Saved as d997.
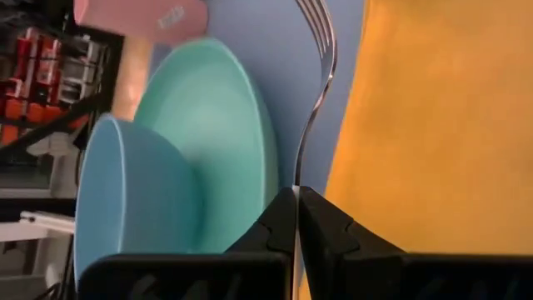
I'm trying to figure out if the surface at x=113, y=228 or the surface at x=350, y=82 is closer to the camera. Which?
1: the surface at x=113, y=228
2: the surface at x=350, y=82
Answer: 2
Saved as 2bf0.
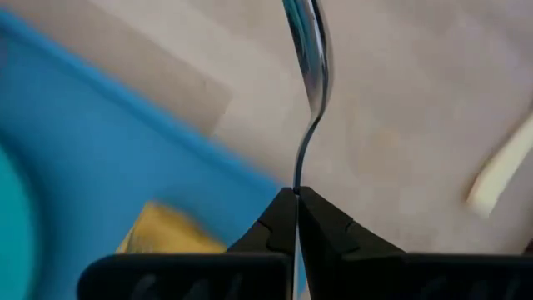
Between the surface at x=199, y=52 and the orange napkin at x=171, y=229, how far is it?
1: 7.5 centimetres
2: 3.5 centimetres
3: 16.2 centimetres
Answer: 3
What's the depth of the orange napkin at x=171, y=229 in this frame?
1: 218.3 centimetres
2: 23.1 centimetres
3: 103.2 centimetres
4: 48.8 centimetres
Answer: 2
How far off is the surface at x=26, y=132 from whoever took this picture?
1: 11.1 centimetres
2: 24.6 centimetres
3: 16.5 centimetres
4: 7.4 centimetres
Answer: 2
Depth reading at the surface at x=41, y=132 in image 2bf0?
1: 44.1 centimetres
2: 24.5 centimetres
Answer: 2
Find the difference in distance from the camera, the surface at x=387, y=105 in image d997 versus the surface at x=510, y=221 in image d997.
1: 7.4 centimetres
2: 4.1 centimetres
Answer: 2
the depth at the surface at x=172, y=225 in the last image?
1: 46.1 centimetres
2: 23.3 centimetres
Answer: 2
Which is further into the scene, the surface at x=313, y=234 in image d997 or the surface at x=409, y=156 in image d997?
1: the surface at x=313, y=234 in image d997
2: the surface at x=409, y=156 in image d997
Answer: 2
